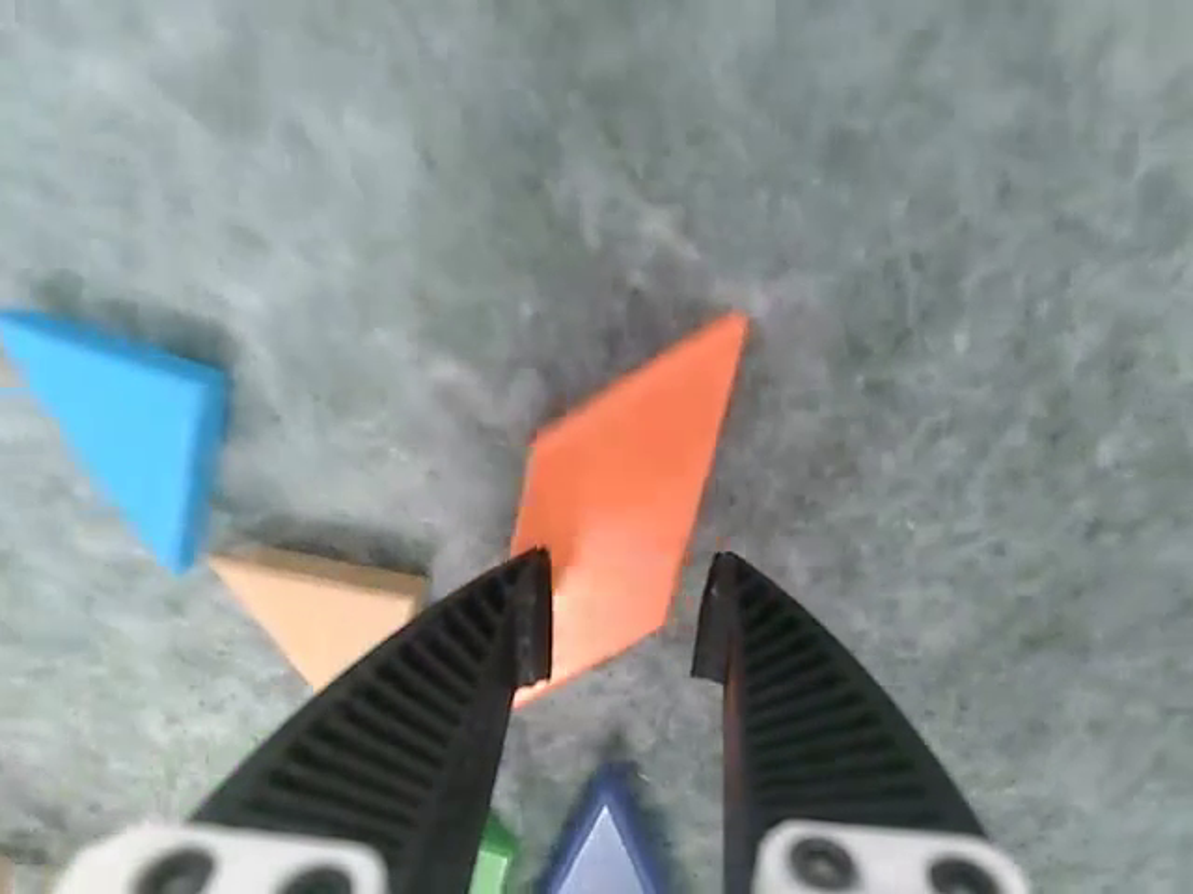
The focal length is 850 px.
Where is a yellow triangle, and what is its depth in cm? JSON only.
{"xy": [325, 609], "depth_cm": 13.6}
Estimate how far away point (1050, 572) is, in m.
0.129
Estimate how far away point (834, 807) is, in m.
0.080
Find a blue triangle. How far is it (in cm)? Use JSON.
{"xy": [138, 410], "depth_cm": 12.9}
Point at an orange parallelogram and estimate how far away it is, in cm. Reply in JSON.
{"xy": [619, 470], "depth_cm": 12.5}
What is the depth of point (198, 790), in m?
0.160
